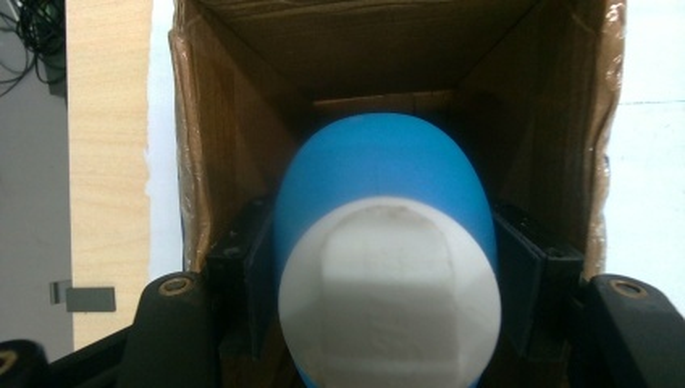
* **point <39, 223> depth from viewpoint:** 1.09 m
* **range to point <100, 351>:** 0.06 m
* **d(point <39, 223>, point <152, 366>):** 1.40 m
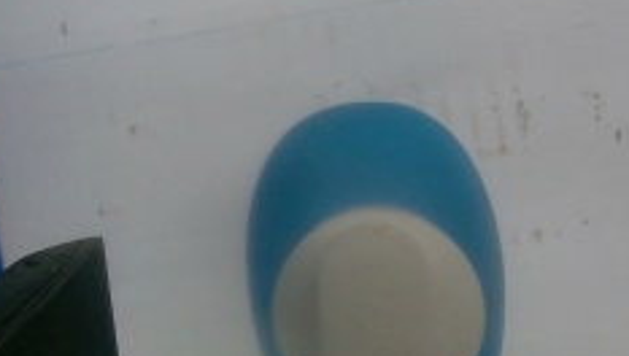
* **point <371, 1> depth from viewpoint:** 0.28 m
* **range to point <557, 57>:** 0.28 m
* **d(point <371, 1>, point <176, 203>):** 0.13 m
